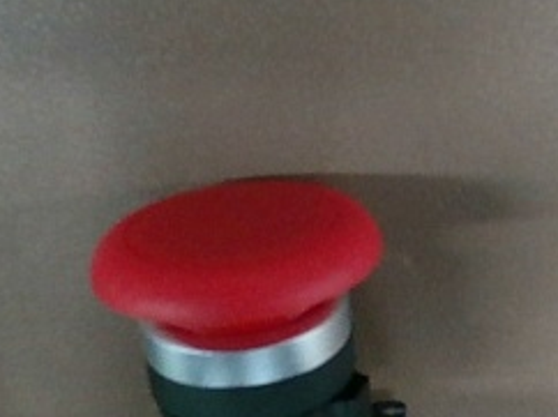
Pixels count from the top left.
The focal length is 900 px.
What would you say the width of the red cap is? No need to be exact.
Roughly 0.04 meters.
Give the depth of the red cap relative to the camera. No need to be exact.
Roughly 0.12 meters.
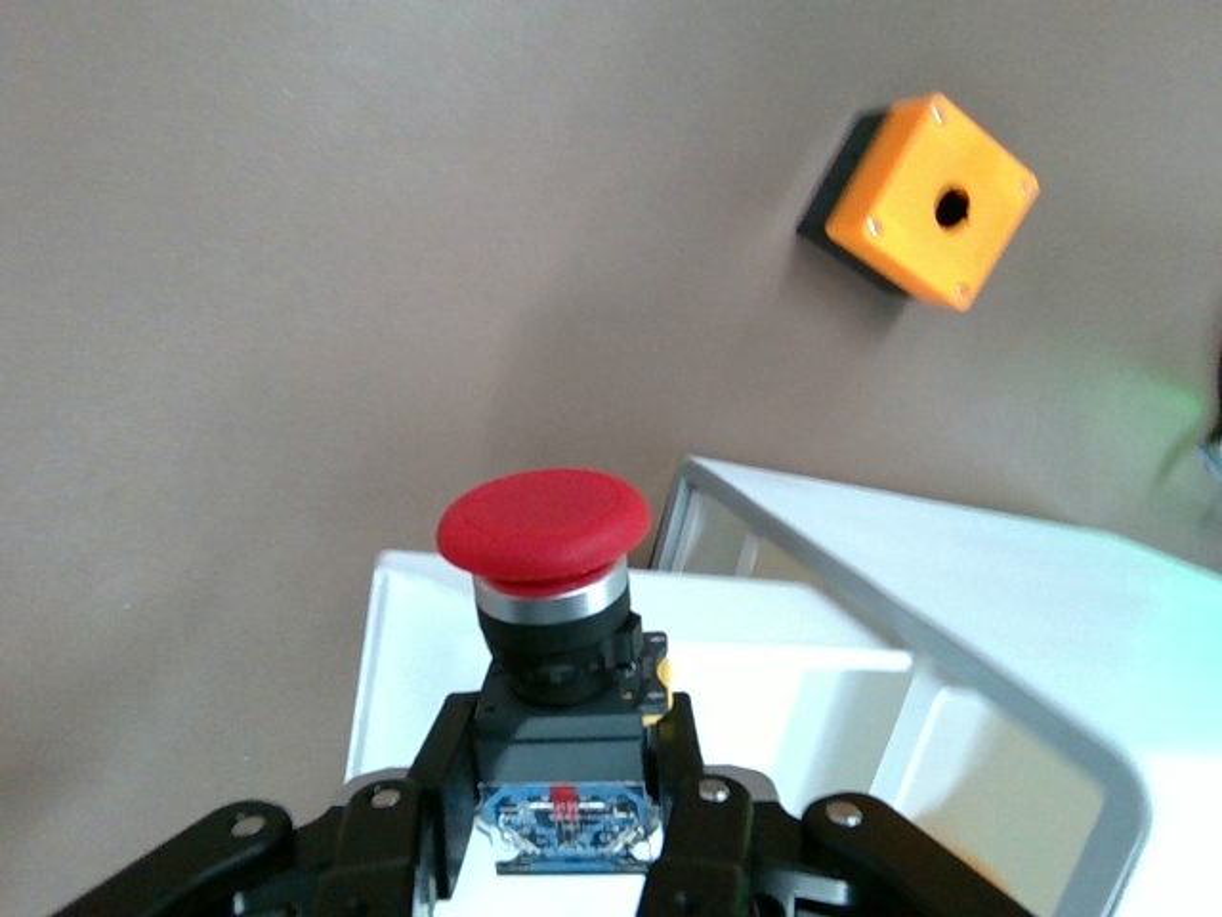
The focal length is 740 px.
What would you say the width of the orange box is? No need to be exact.
Roughly 0.09 meters.
Give the depth of the red cap relative to the camera. No need to be exact.
Roughly 0.13 meters.
